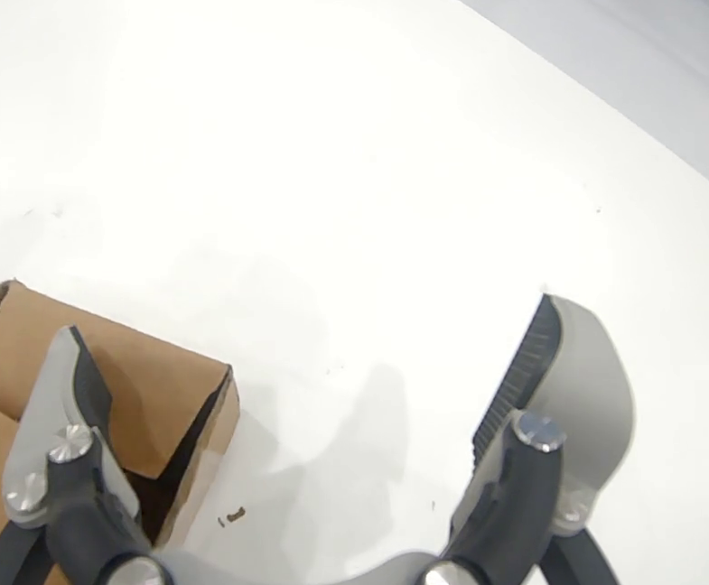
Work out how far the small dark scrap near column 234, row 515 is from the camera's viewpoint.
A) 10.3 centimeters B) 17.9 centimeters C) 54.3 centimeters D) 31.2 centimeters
B

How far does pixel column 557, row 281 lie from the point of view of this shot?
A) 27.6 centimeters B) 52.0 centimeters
A

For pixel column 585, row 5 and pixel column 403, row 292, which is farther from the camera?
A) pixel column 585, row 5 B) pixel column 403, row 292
A

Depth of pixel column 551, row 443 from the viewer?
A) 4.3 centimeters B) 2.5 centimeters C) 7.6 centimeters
C

